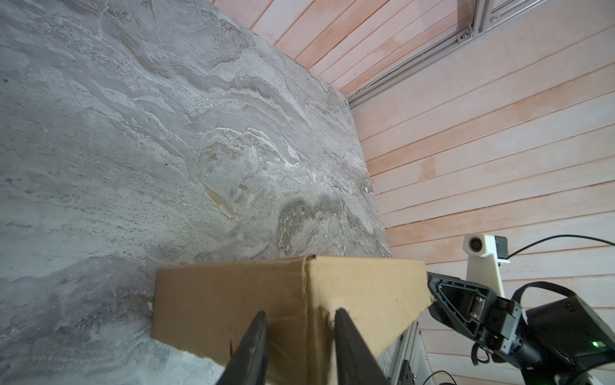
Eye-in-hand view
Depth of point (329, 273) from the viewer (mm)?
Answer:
107
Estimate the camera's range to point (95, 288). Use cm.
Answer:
15.5
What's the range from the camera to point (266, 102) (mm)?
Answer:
373
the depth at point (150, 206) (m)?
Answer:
0.196
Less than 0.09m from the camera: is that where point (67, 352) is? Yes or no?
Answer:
No
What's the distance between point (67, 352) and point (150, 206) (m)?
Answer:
0.104
